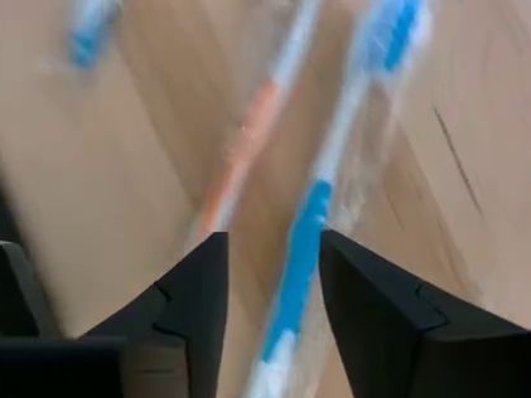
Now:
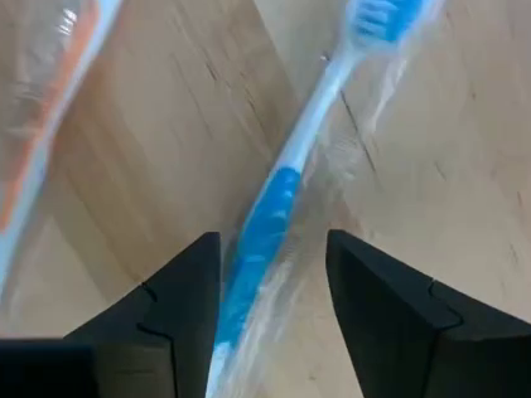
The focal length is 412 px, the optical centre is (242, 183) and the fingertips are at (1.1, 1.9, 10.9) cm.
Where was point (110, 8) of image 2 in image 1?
[283, 83]
